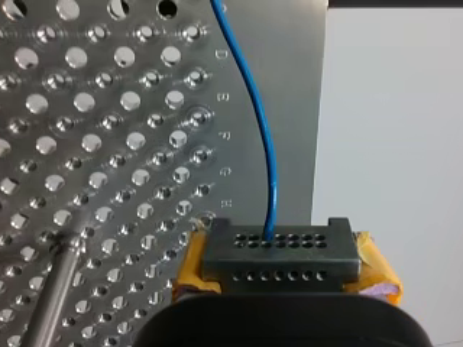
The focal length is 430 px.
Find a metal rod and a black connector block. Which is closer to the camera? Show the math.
Metal rod: at (54, 289), depth: about 19.7 cm
Black connector block: at (282, 250), depth: about 11.4 cm
Compare the depths: 11.4 < 19.7
Closer: black connector block
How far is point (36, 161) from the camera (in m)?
0.206
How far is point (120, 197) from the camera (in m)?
0.223
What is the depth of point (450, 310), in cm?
133.6
